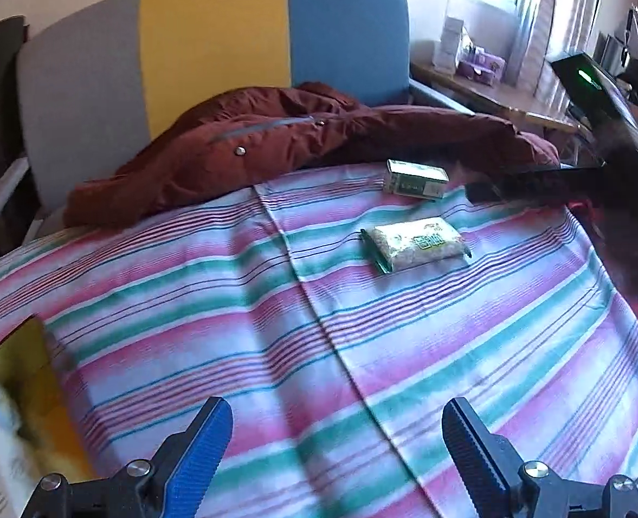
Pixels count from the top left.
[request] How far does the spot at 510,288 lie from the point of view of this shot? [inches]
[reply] about 11.8 in
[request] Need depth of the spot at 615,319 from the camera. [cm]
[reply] about 26.7 cm
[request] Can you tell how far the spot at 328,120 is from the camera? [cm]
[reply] about 42.1 cm
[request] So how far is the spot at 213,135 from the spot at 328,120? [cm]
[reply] about 16.3 cm
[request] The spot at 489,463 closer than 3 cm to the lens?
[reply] nope
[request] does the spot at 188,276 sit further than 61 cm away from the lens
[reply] nope
